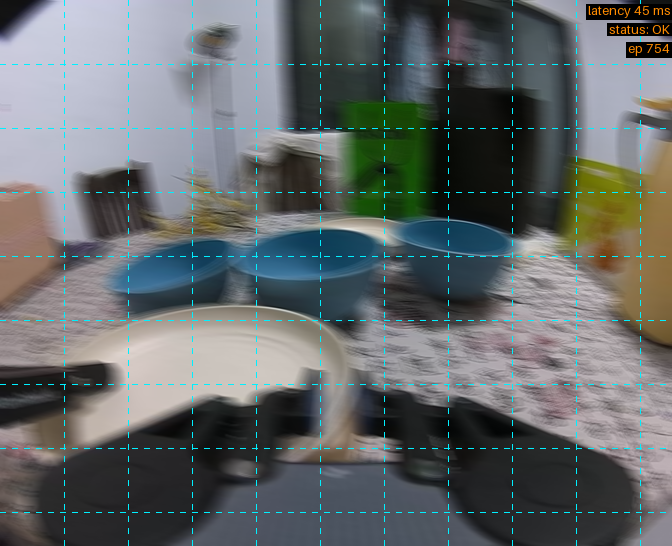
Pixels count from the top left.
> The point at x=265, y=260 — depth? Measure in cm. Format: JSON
{"value_cm": 35.7}
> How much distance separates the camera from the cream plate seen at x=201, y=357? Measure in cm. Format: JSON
{"value_cm": 19.4}
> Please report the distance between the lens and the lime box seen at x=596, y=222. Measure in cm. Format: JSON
{"value_cm": 40.5}
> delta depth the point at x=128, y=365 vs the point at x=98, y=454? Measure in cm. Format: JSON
{"value_cm": 12.8}
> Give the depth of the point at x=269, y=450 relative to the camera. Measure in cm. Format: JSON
{"value_cm": 6.3}
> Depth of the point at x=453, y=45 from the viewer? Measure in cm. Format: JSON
{"value_cm": 189.0}
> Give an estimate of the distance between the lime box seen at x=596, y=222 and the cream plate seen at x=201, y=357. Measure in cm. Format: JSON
{"value_cm": 62.5}
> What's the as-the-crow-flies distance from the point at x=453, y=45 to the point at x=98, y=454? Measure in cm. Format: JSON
{"value_cm": 312.5}
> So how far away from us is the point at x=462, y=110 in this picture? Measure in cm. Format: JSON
{"value_cm": 56.6}
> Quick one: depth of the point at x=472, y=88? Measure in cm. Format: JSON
{"value_cm": 52.4}
